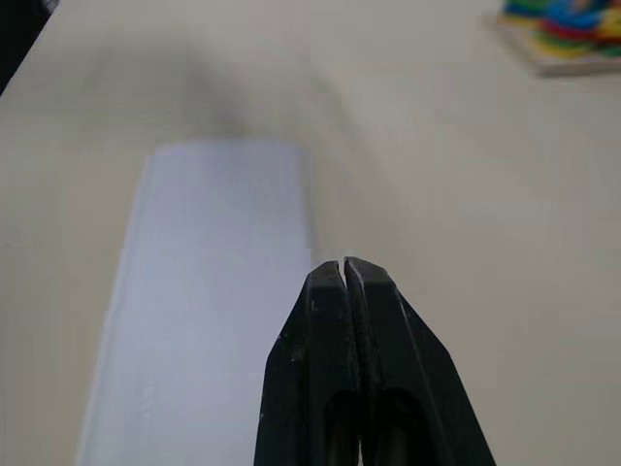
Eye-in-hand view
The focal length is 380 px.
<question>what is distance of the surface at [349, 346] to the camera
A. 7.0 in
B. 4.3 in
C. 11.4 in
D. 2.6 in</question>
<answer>D.</answer>
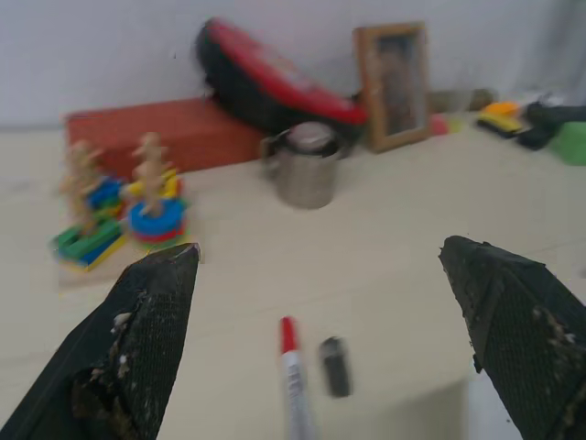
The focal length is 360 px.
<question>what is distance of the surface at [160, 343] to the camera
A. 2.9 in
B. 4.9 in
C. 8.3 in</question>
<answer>A.</answer>
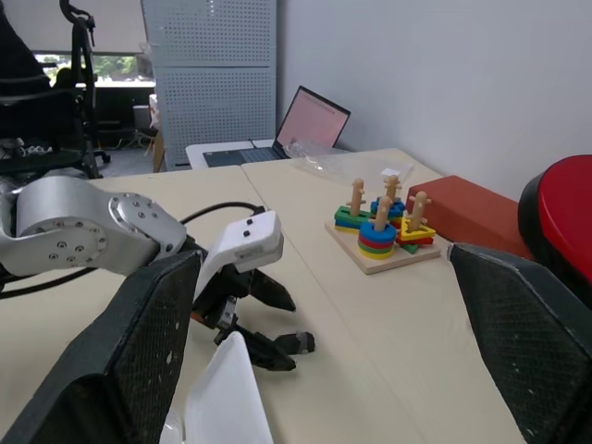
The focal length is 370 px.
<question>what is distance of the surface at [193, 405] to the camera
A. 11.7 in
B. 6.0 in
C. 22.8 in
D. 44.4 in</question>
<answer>A.</answer>
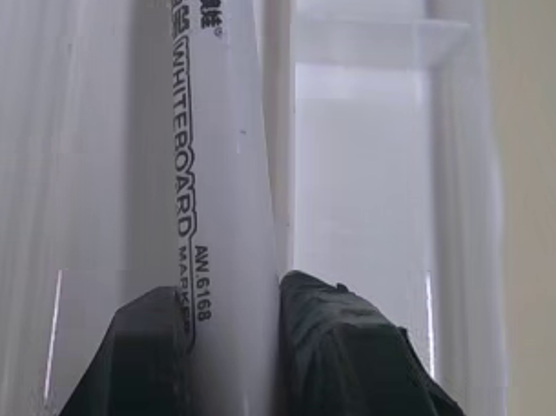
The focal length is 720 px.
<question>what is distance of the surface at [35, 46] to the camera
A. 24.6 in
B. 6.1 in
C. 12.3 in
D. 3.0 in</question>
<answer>B.</answer>
